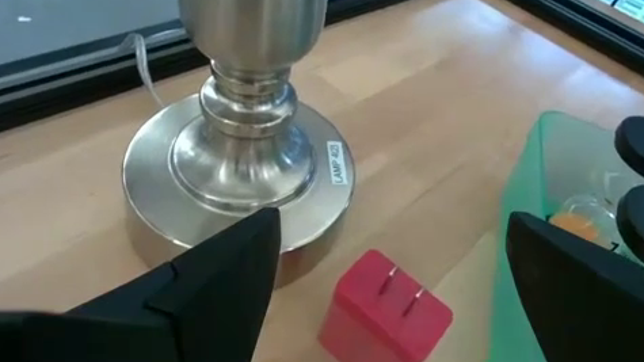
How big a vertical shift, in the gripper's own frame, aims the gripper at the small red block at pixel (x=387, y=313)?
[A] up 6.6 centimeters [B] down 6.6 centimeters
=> [B] down 6.6 centimeters
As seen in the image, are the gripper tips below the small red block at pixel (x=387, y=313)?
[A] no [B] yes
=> [A] no
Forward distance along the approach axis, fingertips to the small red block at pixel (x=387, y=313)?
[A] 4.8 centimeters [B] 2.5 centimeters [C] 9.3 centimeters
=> [A] 4.8 centimeters
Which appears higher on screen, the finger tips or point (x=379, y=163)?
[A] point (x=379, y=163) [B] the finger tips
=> [A] point (x=379, y=163)
